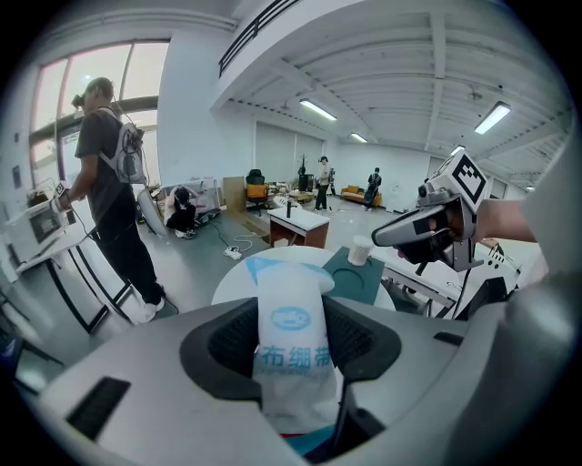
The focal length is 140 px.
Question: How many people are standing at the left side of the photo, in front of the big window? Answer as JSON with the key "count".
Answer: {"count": 1}

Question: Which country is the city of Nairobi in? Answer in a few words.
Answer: Kenya

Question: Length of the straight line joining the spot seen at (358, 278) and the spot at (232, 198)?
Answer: 3.89 m.

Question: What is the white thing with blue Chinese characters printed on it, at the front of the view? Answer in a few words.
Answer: A plastic package

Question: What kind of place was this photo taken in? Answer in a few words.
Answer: A large indoor workshop or lab

